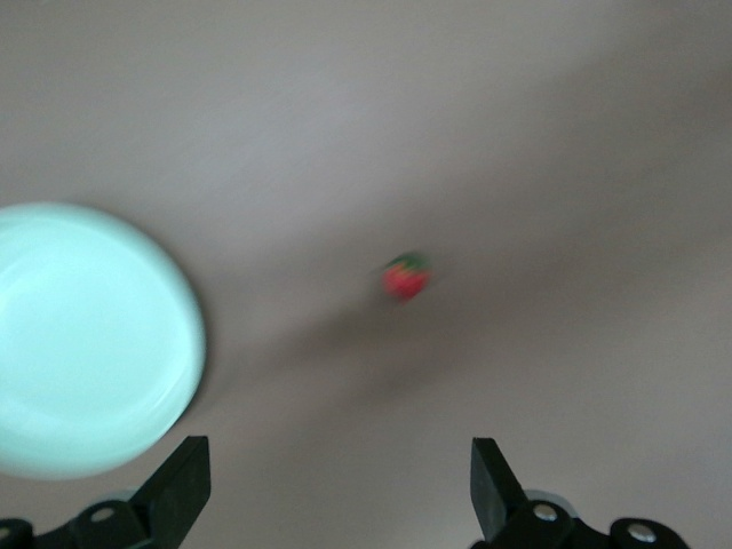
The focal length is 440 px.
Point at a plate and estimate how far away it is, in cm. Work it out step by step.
Pixel: (103, 345)
Opposite edges: (102, 213), (102, 471)
Size in pixels = 471 - 213 = 258 px
Real size ~ 20.0 cm
Distance from the camera = focal length * real size / size in pixels = 440 * 20.0 / 258 = 34.1 cm
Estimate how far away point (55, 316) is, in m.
0.334
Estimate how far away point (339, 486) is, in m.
0.389
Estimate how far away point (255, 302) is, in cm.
35.2
